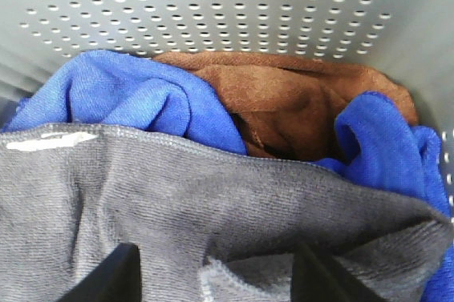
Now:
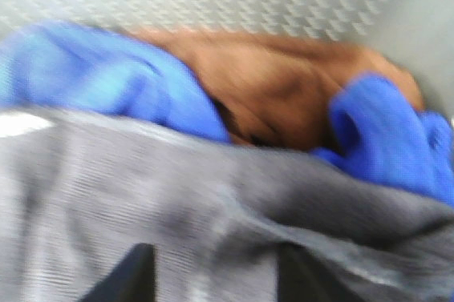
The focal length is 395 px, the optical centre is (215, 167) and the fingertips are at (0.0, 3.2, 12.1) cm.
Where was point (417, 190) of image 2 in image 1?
[407, 193]
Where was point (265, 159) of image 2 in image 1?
[278, 167]
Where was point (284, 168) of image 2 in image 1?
[293, 175]
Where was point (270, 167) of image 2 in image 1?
[282, 174]
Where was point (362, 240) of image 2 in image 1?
[354, 235]
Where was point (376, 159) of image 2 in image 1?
[373, 166]
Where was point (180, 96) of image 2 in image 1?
[206, 113]
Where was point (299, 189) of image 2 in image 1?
[305, 193]
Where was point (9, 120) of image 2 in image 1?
[61, 135]
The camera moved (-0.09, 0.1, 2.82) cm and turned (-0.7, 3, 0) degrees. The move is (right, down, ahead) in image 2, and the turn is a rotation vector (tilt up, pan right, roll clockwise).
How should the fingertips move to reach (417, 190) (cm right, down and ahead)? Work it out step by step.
Match in image 1: (407, 193)
Lens distortion: small
With the camera's turn undone = (407, 193) rotated by (0.7, -3, 0) degrees = (382, 188)
Shift in x = 382 - 417 = -35 px
Pixels from centre = 382 - 215 = 167 px
Depth = (focal length × move right - pixels from centre × move ahead) / shift = (395 × (-0.09) - 167 × 2.82) / (-35) = (-35.55 - 470.94) / (-35) = -506.49 / (-35) = 14.5 cm
Right of the camera = (x - centre x) × depth / focal length = (417 - 215) × 14.5 / 395 = 7.4 cm
Down from the camera = (y - centre y) × depth / focal length = (190 - 167) × 14.5 / 395 = 0.8 cm
From the fingertips = (right, down, depth) - fingertips = (7.4, 0.8, 14.5) - (0.0, 3.2, 12.1) = (7.4, -2.4, 2.4) cm
Between the fingers? no
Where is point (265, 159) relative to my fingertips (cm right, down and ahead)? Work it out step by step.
Match in image 1: (278, 167)
Lens distortion: small
With the camera's turn undone = (278, 167) rotated by (0.7, -3, 0) degrees = (257, 162)
Shift in x = 257 - 265 = -8 px, too small to triangulate
Estimated depth ≈ 15.2 cm
Right of the camera = (x - centre x) × depth / focal length = (265 - 215) × 15.2 / 395 = 1.9 cm
Down from the camera = (y - centre y) × depth / focal length = (159 - 167) × 15.2 / 395 = -0.3 cm
From the fingertips = (right, down, depth) - fingertips = (1.9, -0.3, 15.2) - (0.0, 3.2, 12.1) = (1.9, -3.5, 3.1) cm
Between the fingers? no
